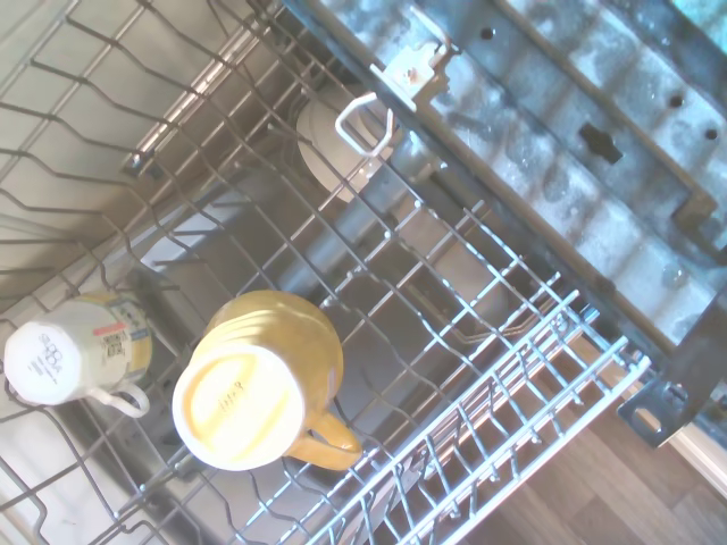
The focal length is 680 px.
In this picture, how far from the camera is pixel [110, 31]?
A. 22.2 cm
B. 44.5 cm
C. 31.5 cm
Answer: B
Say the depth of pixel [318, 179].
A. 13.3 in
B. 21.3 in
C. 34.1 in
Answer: B
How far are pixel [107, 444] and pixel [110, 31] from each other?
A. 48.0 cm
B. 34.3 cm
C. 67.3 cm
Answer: B
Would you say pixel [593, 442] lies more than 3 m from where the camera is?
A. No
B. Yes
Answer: A
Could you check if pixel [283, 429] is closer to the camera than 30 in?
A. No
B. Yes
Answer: B
